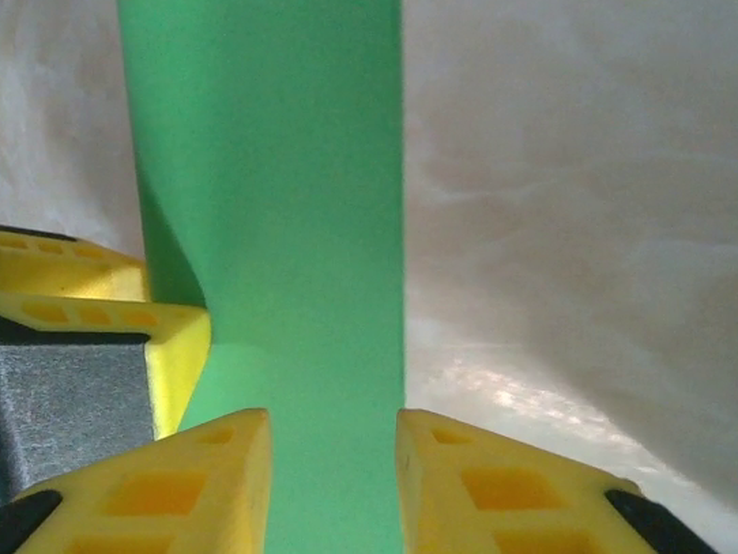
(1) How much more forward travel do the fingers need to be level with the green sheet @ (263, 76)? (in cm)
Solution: 7.4
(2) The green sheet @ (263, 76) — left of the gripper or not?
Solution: Yes.
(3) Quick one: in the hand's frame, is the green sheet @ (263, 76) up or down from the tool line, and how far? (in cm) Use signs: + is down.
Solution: -4.8
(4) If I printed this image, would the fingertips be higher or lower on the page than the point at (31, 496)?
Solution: Higher.
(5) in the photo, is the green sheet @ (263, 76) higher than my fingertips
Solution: Yes.
